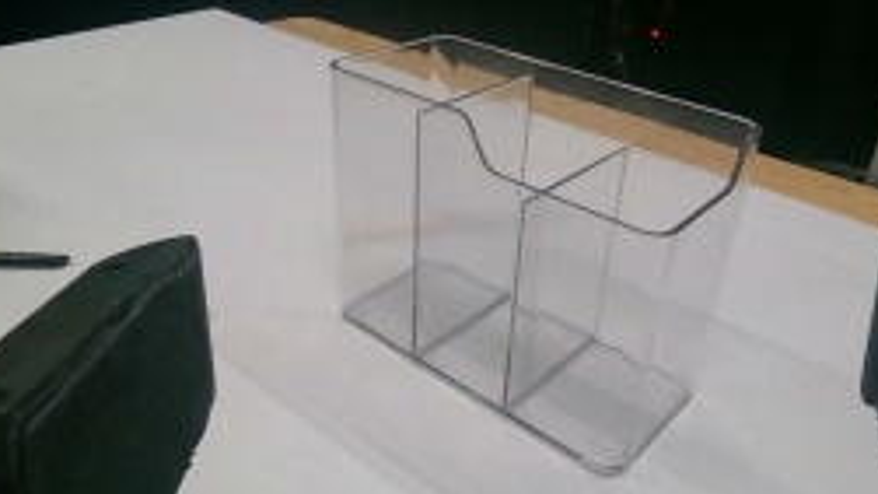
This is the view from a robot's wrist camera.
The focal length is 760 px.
### Pushing the organizer seen at 578,317 rightward: does that bring it nearer the image centre?
No.

### Which side of the image, left or right, is nearer to the organizer seen at 578,317?
Right.

